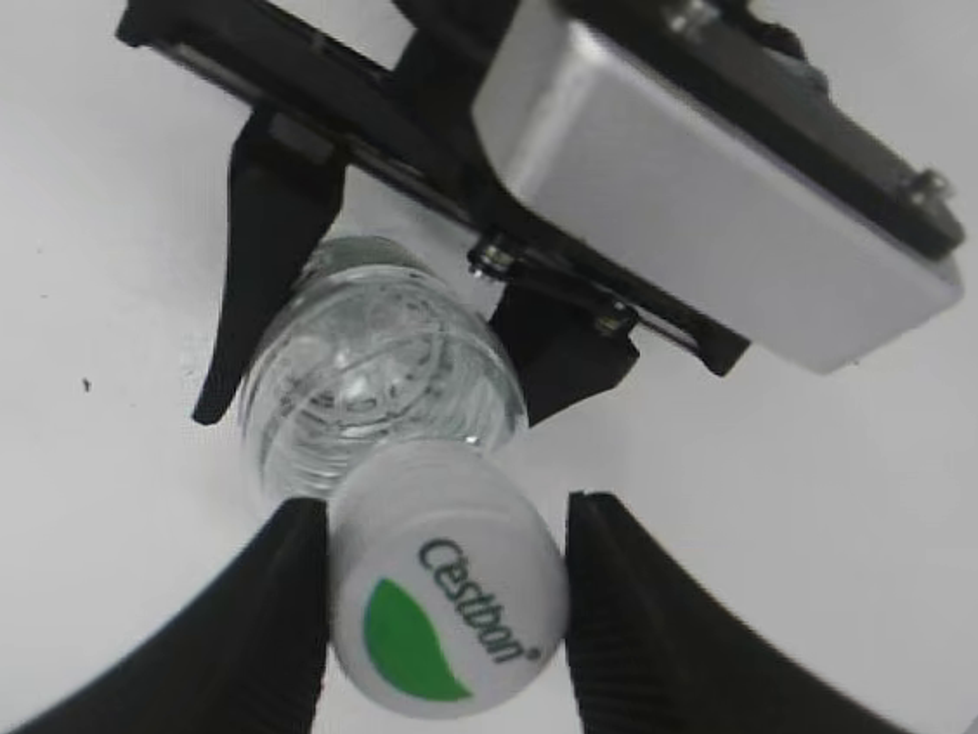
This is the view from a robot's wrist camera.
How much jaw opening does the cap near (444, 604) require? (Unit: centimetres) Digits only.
3
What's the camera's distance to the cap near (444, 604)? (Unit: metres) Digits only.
0.10
